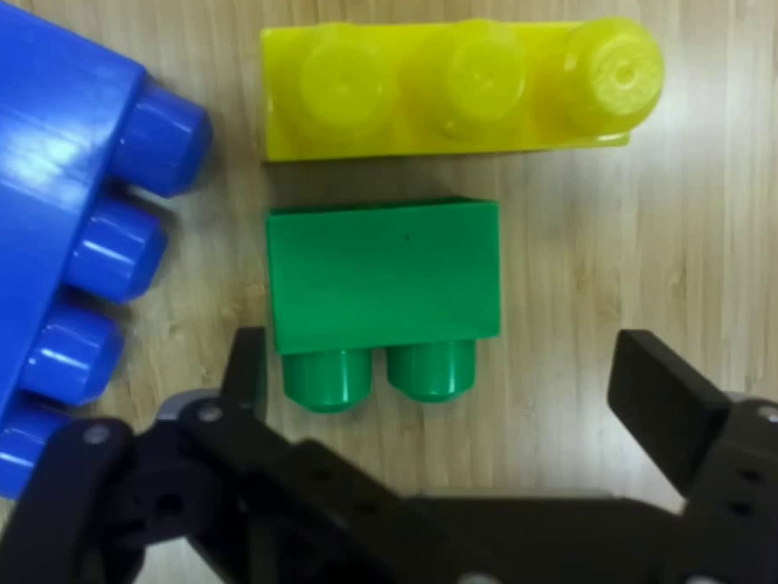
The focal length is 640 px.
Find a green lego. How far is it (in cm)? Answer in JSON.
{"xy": [384, 270], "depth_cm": 16.4}
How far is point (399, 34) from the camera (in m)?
0.143
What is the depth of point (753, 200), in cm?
20.9
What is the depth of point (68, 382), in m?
0.170
